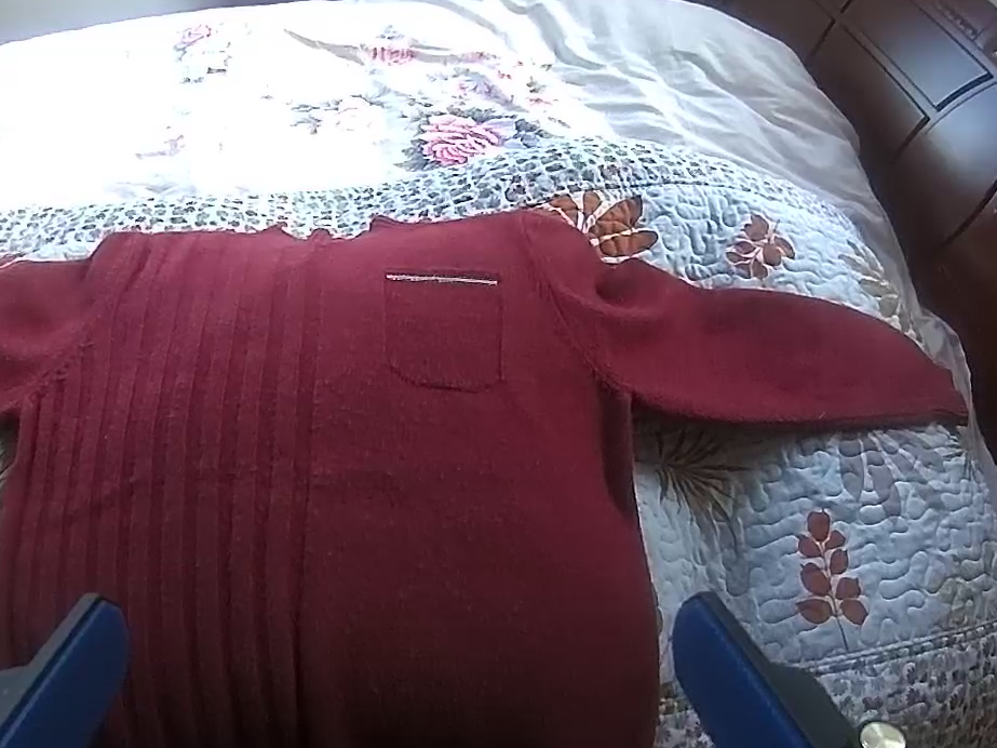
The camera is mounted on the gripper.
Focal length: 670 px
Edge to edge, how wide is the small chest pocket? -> 3.5 inches
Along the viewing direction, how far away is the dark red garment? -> 16.9 inches
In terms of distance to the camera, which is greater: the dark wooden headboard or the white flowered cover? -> the dark wooden headboard
